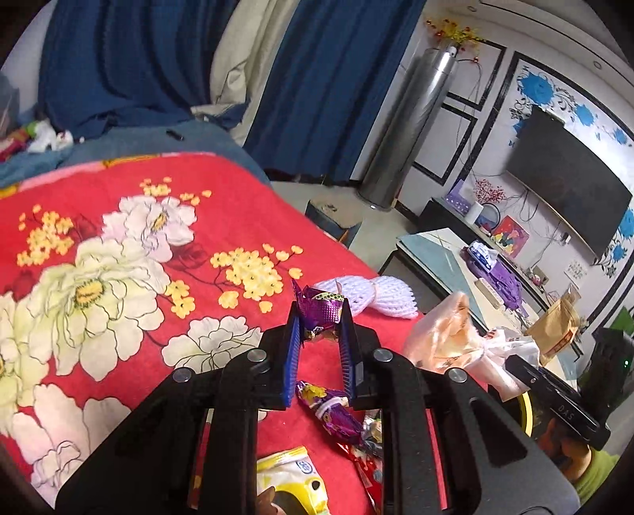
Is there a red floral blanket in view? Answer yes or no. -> Yes.
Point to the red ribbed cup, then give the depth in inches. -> Red ribbed cup not visible.
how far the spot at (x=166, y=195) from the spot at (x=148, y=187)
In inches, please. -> 1.6 inches.
